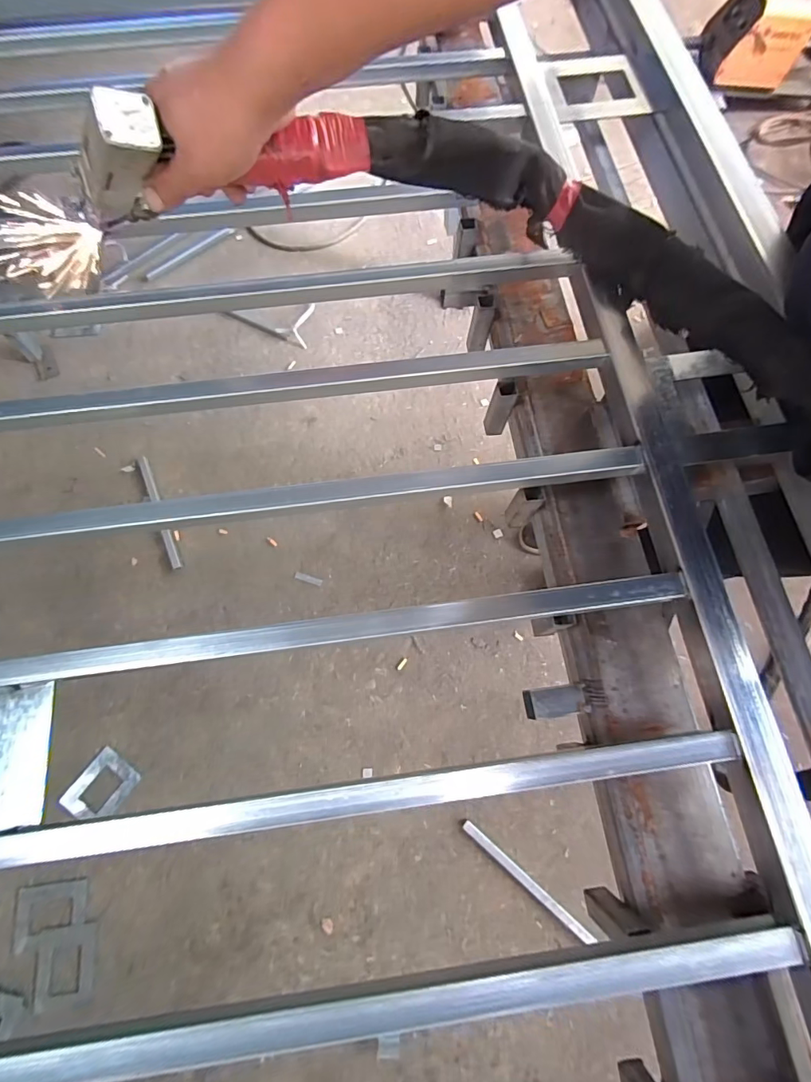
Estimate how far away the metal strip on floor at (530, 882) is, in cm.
102.8
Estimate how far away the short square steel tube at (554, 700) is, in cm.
40.8
